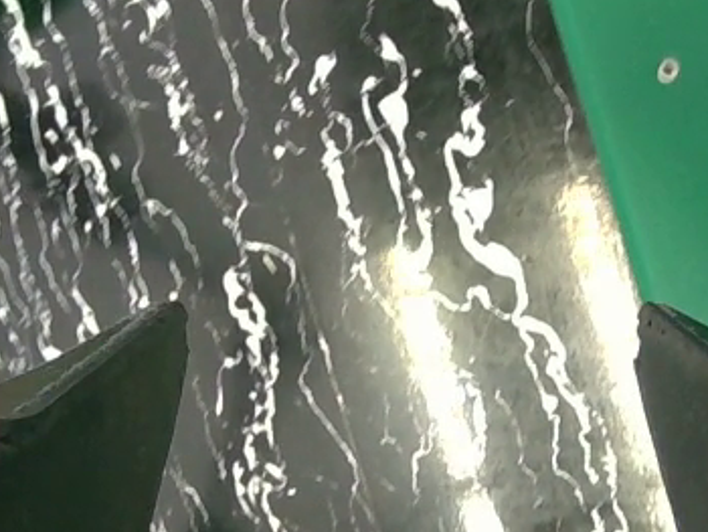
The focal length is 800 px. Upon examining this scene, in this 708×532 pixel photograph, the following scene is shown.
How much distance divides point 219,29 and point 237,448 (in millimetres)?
255

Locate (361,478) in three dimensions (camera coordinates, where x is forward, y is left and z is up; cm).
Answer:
(45.0, -0.5, -11.8)

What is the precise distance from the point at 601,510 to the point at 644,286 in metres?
0.156

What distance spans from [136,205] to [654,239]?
36.1 centimetres

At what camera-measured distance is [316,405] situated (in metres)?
0.459

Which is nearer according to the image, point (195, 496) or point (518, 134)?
point (518, 134)

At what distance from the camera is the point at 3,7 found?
56.1 centimetres

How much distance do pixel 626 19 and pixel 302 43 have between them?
0.686 feet

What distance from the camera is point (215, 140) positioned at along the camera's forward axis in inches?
18.16

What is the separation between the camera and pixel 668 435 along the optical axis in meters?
0.130

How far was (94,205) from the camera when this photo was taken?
21.44 inches

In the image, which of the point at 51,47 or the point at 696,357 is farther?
the point at 51,47

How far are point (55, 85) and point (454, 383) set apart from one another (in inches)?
13.45

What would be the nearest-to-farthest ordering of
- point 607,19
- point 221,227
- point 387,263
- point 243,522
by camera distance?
point 607,19 < point 387,263 < point 221,227 < point 243,522

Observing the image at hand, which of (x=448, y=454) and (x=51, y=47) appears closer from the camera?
(x=448, y=454)

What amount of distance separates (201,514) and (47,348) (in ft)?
0.591

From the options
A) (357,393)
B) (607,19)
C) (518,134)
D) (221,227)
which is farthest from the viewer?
(221,227)

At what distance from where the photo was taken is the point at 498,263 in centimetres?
36.6

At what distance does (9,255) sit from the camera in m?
0.625

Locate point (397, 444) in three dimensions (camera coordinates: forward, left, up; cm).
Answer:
(42.9, -2.4, -9.5)

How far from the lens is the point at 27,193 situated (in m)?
0.591

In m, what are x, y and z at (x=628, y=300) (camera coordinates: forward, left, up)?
(0.331, -0.117, -0.015)

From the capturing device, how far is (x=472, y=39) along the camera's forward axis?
1.141ft
